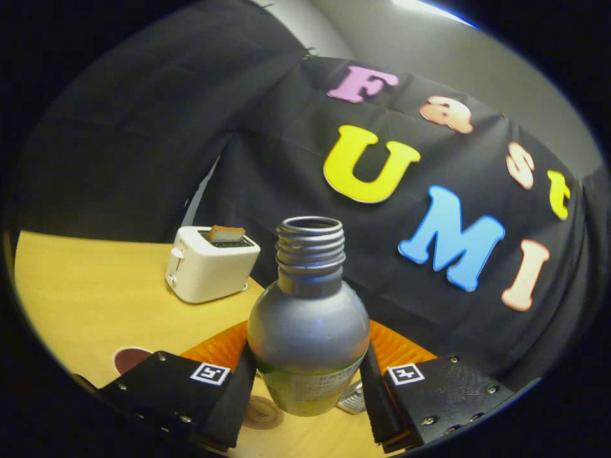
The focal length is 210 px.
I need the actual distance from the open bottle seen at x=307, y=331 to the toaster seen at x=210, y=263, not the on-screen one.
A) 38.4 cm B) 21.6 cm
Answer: A) 38.4 cm
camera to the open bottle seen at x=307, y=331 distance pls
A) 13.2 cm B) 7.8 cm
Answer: B) 7.8 cm
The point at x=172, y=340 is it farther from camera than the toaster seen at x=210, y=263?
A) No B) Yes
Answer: A) No
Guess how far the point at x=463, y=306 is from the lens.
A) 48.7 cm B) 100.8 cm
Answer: A) 48.7 cm
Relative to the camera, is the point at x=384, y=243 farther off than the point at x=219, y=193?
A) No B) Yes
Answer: A) No
